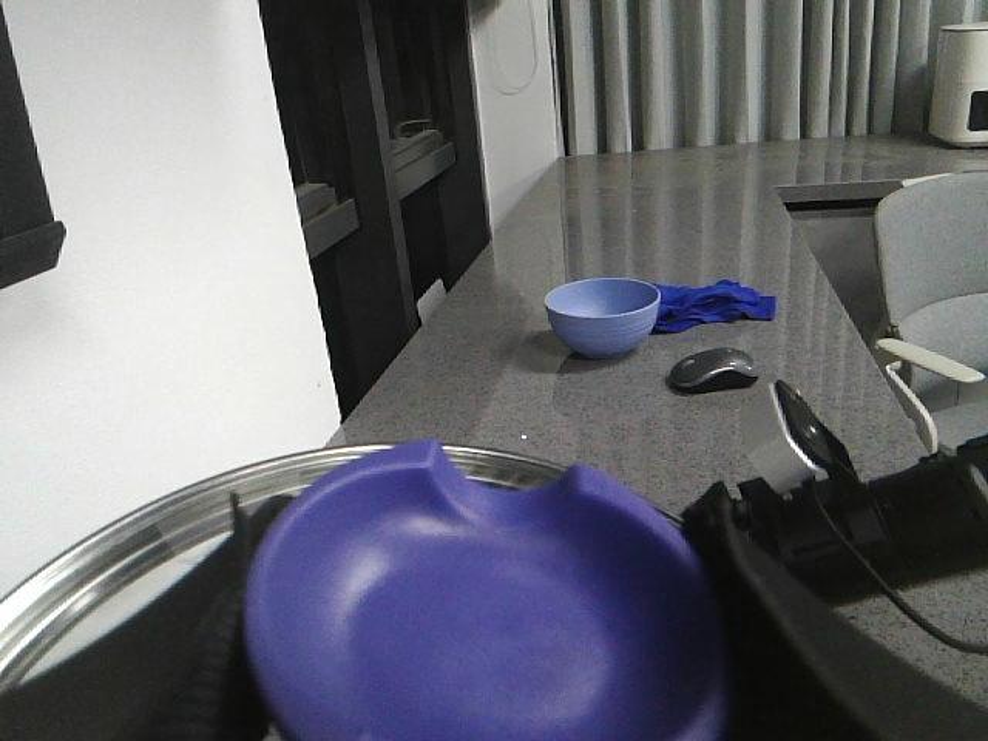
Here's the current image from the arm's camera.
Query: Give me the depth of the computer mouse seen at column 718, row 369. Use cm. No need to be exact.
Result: 83 cm.
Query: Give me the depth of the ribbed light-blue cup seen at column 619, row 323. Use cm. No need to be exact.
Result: 90 cm.
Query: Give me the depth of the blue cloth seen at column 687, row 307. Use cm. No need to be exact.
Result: 102 cm.
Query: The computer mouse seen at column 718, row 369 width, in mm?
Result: 49 mm.
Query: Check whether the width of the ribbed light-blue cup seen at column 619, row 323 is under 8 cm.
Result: No.
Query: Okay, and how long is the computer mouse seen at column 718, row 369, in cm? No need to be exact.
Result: 9 cm.
